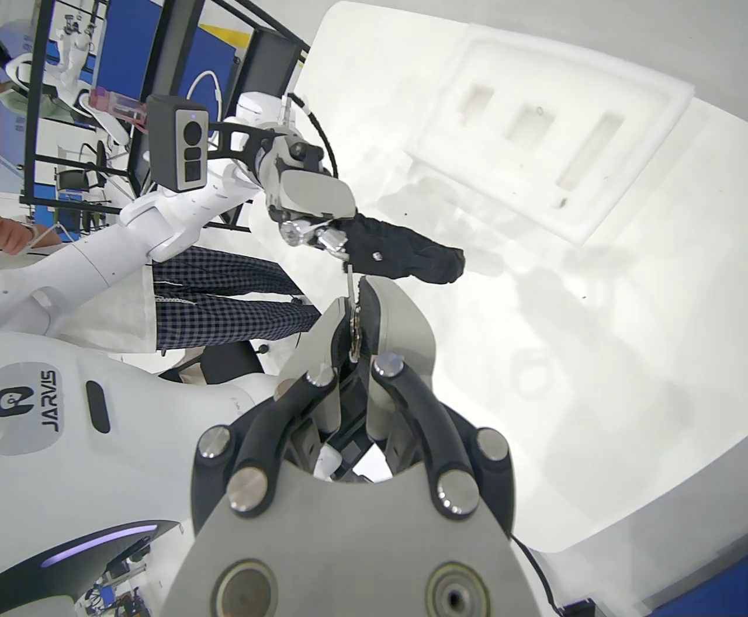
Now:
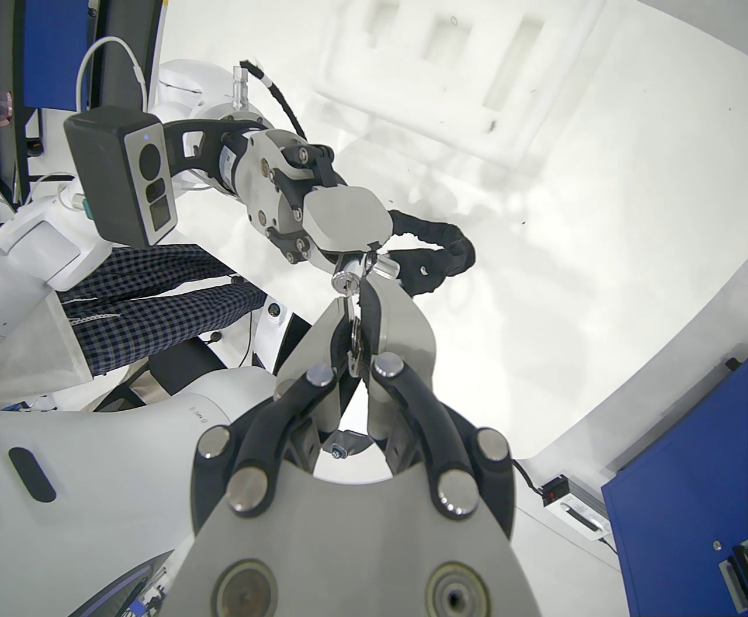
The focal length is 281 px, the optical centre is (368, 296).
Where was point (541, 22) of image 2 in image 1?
[622, 118]
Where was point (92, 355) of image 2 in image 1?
[162, 331]
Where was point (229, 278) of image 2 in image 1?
[291, 297]
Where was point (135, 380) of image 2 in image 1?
[186, 368]
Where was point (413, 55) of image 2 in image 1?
[498, 135]
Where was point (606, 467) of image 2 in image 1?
[643, 601]
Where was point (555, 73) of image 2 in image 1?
[629, 165]
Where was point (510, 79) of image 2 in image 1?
[585, 165]
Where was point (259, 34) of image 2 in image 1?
[370, 102]
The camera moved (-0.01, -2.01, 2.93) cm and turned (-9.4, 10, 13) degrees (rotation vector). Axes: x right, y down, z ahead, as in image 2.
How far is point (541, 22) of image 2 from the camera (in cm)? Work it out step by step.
Match in image 1: (622, 118)
Lens distortion: too large to triangulate
Depth ≈ 27.1 cm
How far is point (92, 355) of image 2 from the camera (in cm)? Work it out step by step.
Match in image 1: (162, 331)
Lens distortion: too large to triangulate
Depth ≈ 64.8 cm
